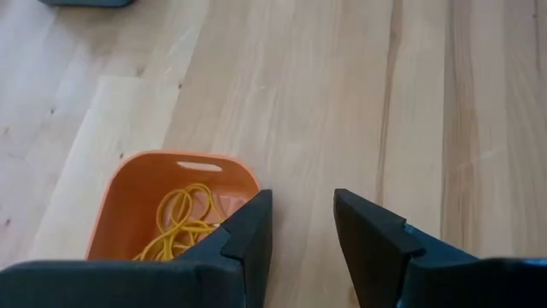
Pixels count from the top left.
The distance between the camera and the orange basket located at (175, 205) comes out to 22.4 centimetres.
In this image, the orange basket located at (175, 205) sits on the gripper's left.
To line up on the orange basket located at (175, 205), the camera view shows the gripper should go down.
